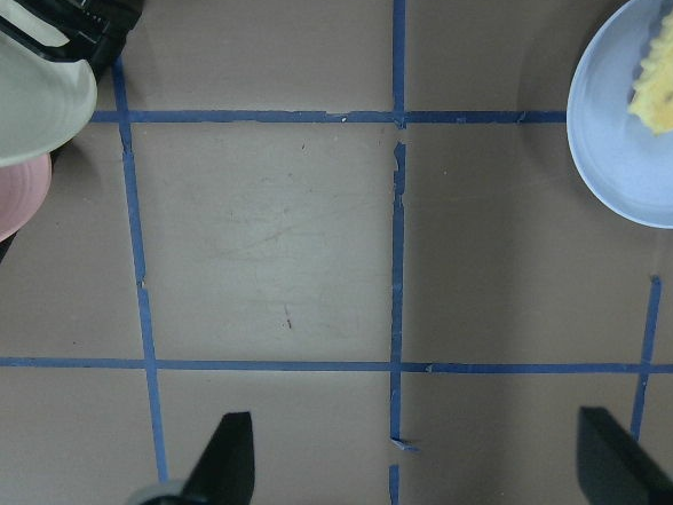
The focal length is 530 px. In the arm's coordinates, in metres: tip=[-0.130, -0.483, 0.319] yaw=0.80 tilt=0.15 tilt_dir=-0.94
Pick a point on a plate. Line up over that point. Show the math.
Plate: at (670, 179)
Going straight down, the gripper lands at: (391, 202)
Error right in the image ~ 0.244 m
Error up in the image ~ 0.021 m
Image right, in the arm's axes = (cos(yaw), sin(yaw)) = (cos(0.80), sin(0.80)) = (0.697, 0.717)
Image up, in the arm's axes = (-sin(yaw), cos(yaw)) = (-0.717, 0.697)
Move = error right * image right + error up * image up = 0.244 * (0.697, 0.717) + 0.021 * (-0.717, 0.697) = (0.155, 0.190) m
New position = tip + move = (-0.130, -0.483) + (0.155, 0.190) = (0.025, -0.293) m
Length of the move = sqrt(0.155**2 + 0.190**2) = 0.245 m
Already lined up (within 0.02 m)? 0.245 >= 0.02, so no
